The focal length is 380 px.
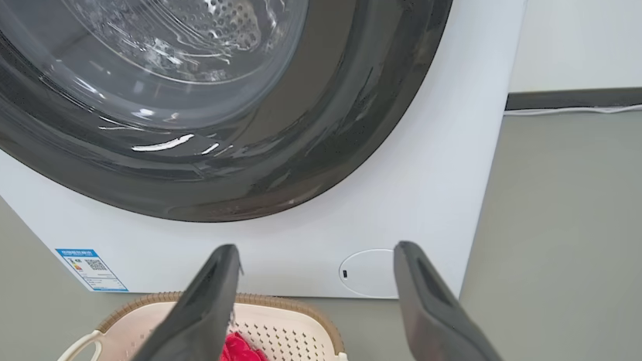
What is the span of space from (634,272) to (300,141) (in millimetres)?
561

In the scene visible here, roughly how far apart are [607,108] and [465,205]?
704 millimetres

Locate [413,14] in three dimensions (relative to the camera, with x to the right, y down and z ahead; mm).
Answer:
(69, -123, 301)

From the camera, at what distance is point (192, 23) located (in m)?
0.398

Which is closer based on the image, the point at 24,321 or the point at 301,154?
the point at 301,154

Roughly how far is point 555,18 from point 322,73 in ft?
2.229

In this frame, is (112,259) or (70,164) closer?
(70,164)

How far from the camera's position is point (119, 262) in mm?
580

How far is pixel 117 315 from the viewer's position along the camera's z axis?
17.89 inches

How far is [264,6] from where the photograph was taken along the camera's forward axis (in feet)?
1.215

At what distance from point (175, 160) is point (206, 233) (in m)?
0.131

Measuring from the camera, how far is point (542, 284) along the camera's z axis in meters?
0.575

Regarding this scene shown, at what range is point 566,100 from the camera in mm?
878

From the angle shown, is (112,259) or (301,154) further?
(112,259)

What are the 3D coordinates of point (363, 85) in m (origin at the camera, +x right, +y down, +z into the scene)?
(0.036, -0.081, 0.339)

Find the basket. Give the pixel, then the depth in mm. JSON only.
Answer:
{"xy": [295, 351], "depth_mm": 461}

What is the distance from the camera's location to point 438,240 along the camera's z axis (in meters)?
0.460

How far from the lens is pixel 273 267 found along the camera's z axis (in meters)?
0.533
